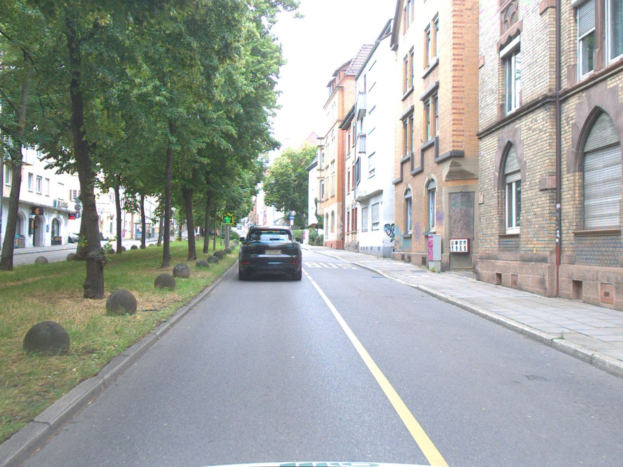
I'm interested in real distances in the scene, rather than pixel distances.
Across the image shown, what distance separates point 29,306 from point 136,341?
3.52m

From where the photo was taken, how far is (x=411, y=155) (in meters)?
29.6

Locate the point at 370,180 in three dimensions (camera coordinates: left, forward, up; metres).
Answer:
(-3.73, 39.72, 3.18)

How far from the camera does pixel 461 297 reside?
14803 mm

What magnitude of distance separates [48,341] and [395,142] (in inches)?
1256

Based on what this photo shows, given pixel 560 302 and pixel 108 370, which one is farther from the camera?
pixel 560 302

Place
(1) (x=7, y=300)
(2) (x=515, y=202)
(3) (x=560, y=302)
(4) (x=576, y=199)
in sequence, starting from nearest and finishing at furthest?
(1) (x=7, y=300), (3) (x=560, y=302), (4) (x=576, y=199), (2) (x=515, y=202)

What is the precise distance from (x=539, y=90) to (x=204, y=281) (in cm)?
986

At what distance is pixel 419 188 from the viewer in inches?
1125

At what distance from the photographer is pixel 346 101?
187 feet

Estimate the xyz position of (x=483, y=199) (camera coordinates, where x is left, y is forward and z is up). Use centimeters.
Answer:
(-545, 2009, 104)

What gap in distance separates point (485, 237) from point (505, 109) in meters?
3.85

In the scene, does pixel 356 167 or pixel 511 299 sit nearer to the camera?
pixel 511 299

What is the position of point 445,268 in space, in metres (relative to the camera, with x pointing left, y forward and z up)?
(-5.15, 24.36, -1.28)

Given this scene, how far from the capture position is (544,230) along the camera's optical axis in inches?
615

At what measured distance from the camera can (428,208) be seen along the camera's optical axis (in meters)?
27.4

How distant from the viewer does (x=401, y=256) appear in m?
32.0

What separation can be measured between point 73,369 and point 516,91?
1532cm

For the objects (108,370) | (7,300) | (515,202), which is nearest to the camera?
(108,370)

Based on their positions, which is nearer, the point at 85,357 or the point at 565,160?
the point at 85,357

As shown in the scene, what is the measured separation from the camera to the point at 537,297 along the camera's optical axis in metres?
14.8

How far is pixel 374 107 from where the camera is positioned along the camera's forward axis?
127 ft

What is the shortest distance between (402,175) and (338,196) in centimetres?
2506
